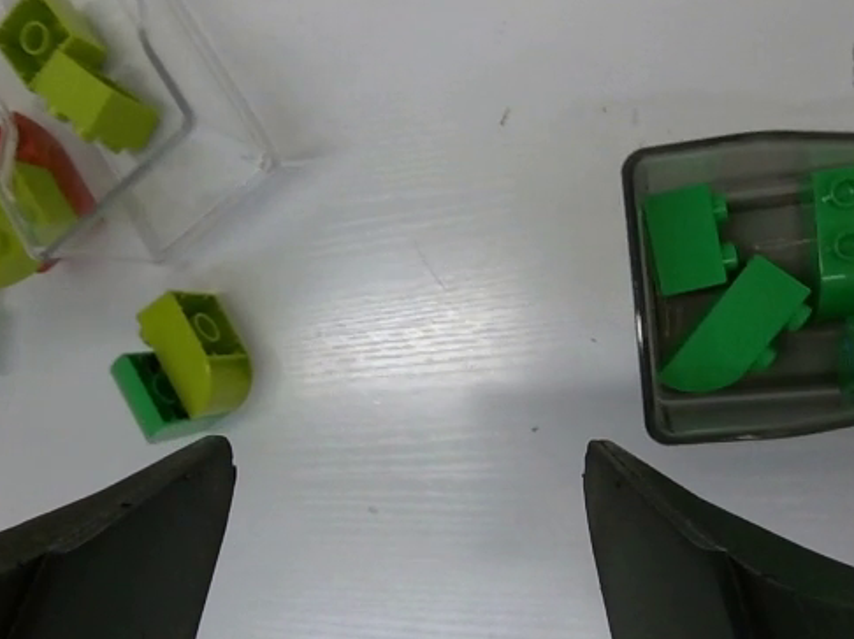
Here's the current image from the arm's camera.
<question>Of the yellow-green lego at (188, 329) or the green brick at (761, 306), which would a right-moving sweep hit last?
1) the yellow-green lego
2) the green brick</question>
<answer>2</answer>
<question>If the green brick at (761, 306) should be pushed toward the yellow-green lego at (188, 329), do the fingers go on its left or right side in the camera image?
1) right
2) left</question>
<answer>1</answer>
